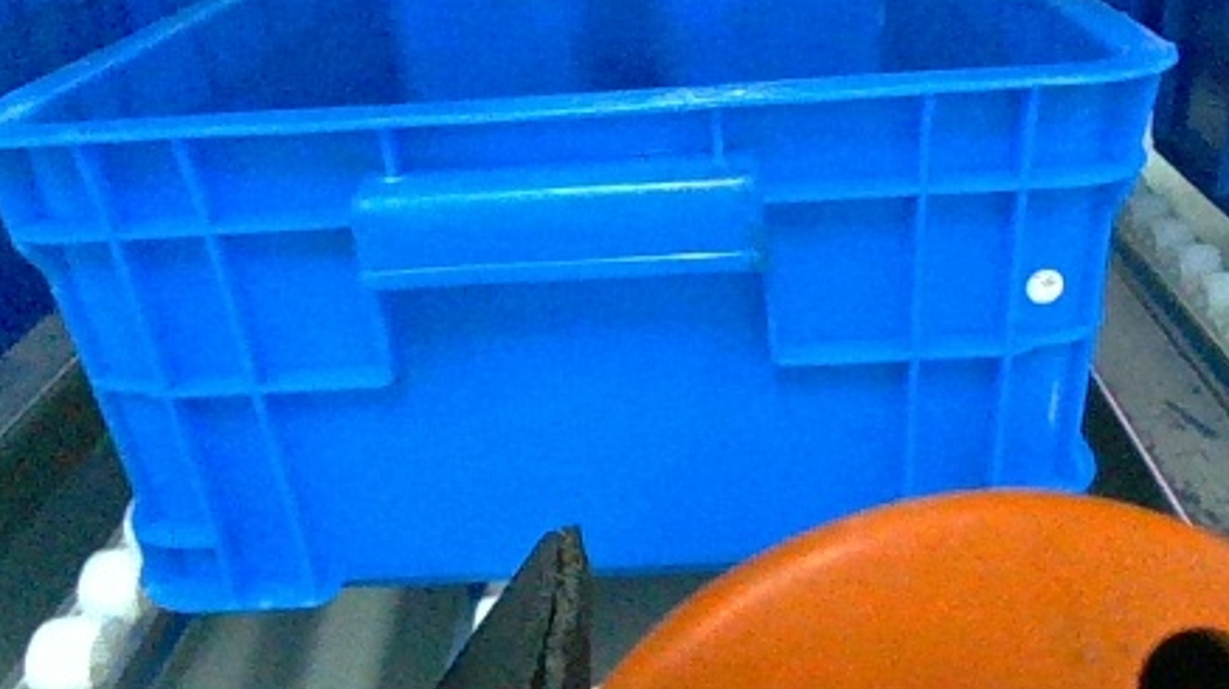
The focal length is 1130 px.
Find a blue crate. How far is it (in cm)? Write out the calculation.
Location: (667, 223)
Opposite edges: (55, 284), (1133, 180)
Size in pixels = √((1133 − 55)² + (284 − 180)²) = 1083 px
Physical size ≈ 29.0 cm
Depth = focal length × physical size / size in pixels = 1130 × 29.0 / 1083 = 30.3 cm
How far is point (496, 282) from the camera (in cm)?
28.2
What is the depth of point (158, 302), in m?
0.305
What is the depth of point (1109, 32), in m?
0.307
